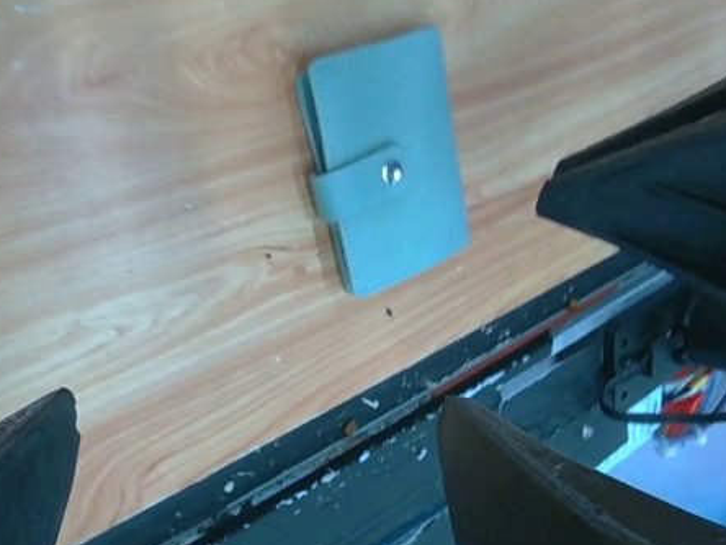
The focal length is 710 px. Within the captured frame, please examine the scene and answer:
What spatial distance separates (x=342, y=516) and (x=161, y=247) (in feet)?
0.593

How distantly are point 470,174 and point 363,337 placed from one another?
10.2 centimetres

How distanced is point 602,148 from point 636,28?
0.219m

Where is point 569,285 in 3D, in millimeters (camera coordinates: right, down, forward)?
(127, 9, 465)

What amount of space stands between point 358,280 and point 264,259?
4.5 centimetres

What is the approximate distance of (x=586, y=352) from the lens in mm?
485

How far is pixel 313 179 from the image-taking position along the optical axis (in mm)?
301

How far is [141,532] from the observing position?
11.49 inches

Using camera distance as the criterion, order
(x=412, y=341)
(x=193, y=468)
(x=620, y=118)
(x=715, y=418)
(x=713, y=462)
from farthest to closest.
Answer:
1. (x=713, y=462)
2. (x=715, y=418)
3. (x=620, y=118)
4. (x=412, y=341)
5. (x=193, y=468)

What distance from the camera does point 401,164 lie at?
1.050 feet

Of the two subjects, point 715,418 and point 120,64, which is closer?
point 120,64

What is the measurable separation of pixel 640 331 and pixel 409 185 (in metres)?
0.258

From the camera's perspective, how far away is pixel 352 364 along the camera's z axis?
1.145 feet

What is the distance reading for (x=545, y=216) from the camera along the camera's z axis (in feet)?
0.863

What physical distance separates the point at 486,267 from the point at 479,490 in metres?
0.287

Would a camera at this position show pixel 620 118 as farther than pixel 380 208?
Yes

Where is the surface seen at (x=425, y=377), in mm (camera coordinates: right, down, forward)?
(33, 58, 395)

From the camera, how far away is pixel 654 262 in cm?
25.1

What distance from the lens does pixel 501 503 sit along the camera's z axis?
0.112 meters

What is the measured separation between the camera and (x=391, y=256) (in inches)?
12.96

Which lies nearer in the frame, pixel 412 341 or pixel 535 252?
pixel 412 341

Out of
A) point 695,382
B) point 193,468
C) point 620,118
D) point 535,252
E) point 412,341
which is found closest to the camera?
point 193,468

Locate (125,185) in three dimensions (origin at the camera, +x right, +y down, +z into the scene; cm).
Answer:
(-8.9, -3.2, 25.7)
